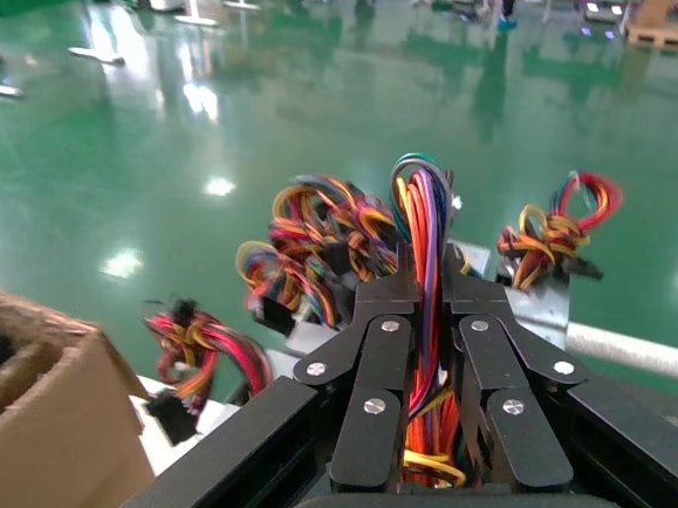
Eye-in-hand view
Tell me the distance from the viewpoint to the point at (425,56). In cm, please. about 403.9cm
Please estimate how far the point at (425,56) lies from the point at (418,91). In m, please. about 0.765m
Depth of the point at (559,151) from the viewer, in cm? about 282.3cm
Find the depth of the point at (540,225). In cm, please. about 38.2cm
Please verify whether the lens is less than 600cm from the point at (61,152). yes
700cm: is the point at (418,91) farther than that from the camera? no
